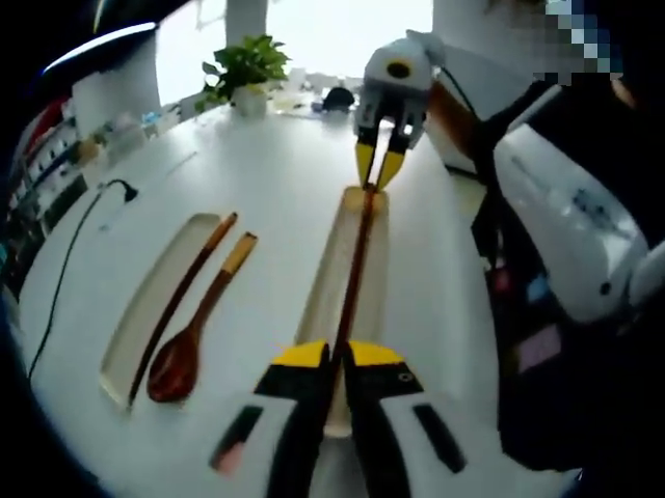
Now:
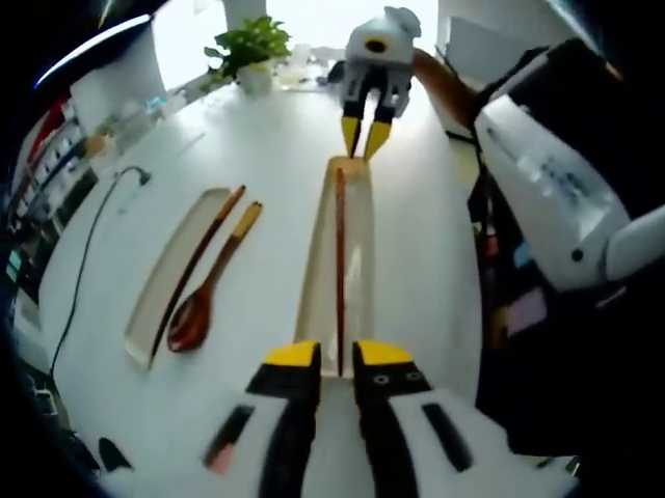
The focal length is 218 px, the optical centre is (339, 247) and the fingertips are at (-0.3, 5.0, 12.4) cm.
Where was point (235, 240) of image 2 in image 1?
[225, 276]
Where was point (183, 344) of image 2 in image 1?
[166, 395]
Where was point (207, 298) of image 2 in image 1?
[193, 342]
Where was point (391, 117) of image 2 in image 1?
[405, 147]
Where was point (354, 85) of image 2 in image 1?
[369, 111]
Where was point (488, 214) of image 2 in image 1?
[498, 248]
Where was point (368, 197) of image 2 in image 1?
[382, 231]
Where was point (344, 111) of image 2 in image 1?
[358, 138]
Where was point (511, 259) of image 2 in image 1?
[524, 294]
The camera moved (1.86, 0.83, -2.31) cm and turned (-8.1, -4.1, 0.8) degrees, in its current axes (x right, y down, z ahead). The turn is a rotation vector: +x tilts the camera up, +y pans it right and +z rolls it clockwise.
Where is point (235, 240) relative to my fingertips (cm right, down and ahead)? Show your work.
Same point in image 1: (225, 276)
Lens distortion: too large to triangulate
Depth ≈ 20.7 cm
Right of the camera ≈ -10.7 cm
Down from the camera ≈ -0.7 cm
Offset = (right, down, depth) - fingertips = (-10.7, -0.7, 20.7) - (-0.3, 5.0, 12.4) = (-10.4, -5.7, 8.3) cm
Between the fingers? no
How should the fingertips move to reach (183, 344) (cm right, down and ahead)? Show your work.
Same point in image 1: (166, 395)
Lens distortion: too large to triangulate
Depth ≈ 13.5 cm
Right of the camera ≈ -13.1 cm
Down from the camera ≈ 8.2 cm
Offset = (right, down, depth) - fingertips = (-13.1, 8.2, 13.5) - (-0.3, 5.0, 12.4) = (-12.8, 3.2, 1.1) cm
Between the fingers? no
